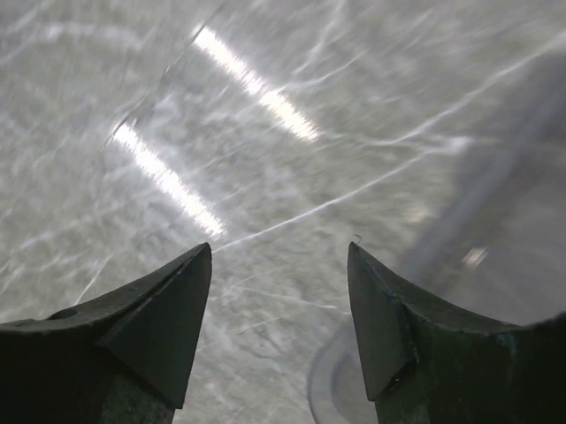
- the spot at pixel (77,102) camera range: 33cm
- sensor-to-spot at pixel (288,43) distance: 30cm
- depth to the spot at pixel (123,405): 8cm
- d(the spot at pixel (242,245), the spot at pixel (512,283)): 22cm
